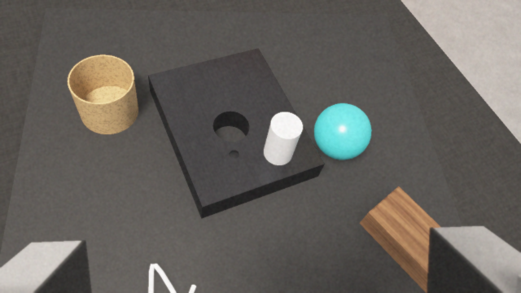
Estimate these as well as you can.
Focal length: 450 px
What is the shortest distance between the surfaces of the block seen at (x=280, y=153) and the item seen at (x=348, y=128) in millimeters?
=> 6 mm
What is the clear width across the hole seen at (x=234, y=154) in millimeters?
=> 10 mm
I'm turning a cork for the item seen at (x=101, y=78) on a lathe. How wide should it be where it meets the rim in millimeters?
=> 58 mm
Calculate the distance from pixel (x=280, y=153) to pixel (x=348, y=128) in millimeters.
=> 74 mm
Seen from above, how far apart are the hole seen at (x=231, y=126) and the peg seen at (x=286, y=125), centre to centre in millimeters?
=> 54 mm
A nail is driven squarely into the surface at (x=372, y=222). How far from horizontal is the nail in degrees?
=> 1°
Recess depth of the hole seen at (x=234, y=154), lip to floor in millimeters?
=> 4 mm
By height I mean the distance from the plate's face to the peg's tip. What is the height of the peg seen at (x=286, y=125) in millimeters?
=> 48 mm
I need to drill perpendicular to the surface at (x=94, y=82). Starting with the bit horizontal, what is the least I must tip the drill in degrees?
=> 1°
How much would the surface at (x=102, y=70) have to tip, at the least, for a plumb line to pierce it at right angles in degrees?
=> 89°
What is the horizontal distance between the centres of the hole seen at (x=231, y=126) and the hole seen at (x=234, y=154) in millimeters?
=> 33 mm
